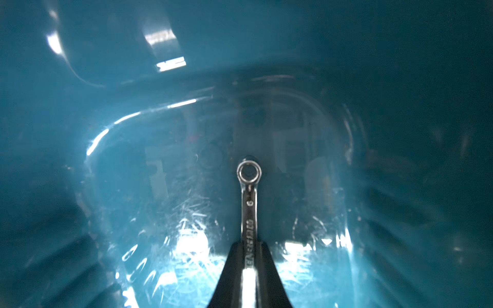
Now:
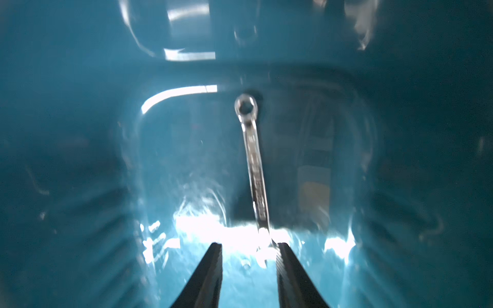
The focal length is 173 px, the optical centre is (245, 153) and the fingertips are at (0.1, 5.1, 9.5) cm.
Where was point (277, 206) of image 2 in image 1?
[274, 220]
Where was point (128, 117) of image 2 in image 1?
[78, 157]
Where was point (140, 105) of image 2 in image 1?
[91, 141]
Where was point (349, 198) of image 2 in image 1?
[339, 197]
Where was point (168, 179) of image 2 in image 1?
[138, 216]
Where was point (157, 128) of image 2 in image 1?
[115, 161]
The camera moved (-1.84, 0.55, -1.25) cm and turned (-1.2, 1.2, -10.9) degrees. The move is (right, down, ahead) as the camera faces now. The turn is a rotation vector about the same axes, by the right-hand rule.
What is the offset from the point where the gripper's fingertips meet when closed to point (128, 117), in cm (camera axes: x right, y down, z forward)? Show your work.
Same point in image 1: (78, 157)
Lens distortion: small
Corrected for the turn = (78, 157) rotated by (1.2, -1.2, 10.9) degrees = (73, 121)
Parallax in x = 73 - 128 = -55 px
Pixels from centre = 73 - 245 = -172 px
Depth = (focal length * move right - pixels from centre * move ahead) / parallax = (173 * (-1.84) - (-172) * (-1.25)) / (-55) = (-318.32 - 215) / (-55) = -533.32 / (-55) = 9.7 cm
Right of the camera = (x - centre x) * depth / focal length = (128 - 245) * 9.7 / 173 = -6.6 cm
Down from the camera = (y - centre y) * depth / focal length = (117 - 153) * 9.7 / 173 = -2.0 cm
From the fingertips = (right, down, depth) - fingertips = (-6.6, -2.0, 9.7) - (0.1, 5.1, 9.5) = (-6.7, -7.1, 0.2) cm
If I closed now, would that point be between the fingertips? no
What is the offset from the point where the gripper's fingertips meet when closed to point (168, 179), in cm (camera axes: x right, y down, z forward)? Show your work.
Same point in image 1: (138, 216)
Lens distortion: small
Corrected for the turn = (138, 216) rotated by (1.2, -1.2, 10.9) degrees = (124, 191)
Parallax in x = 124 - 168 = -44 px
Pixels from centre = 124 - 245 = -121 px
Depth = (focal length * move right - pixels from centre * move ahead) / parallax = (173 * (-1.84) - (-121) * (-1.25)) / (-44) = (-318.32 - 151.25) / (-44) = -469.57 / (-44) = 10.7 cm
Right of the camera = (x - centre x) * depth / focal length = (168 - 245) * 10.7 / 173 = -4.8 cm
Down from the camera = (y - centre y) * depth / focal length = (179 - 153) * 10.7 / 173 = 1.6 cm
From the fingertips = (right, down, depth) - fingertips = (-4.8, 1.6, 10.7) - (0.1, 5.1, 9.5) = (-4.9, -3.5, 1.2) cm
If I closed now, would that point be between the fingertips? no
